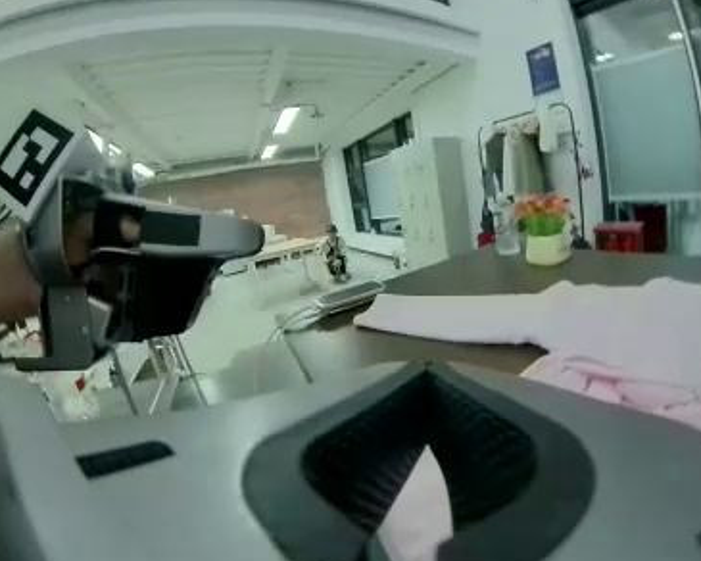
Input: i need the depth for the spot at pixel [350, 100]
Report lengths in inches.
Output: Roughly 167.3 inches.
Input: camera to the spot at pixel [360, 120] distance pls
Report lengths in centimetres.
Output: Roughly 506.7 centimetres.
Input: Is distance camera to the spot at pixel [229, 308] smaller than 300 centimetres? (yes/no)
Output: No.
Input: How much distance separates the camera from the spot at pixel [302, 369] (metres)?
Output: Roughly 0.479 metres.
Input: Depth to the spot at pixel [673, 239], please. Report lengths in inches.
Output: Roughly 58.1 inches.
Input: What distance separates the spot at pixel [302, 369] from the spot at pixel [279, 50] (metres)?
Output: Roughly 2.986 metres.
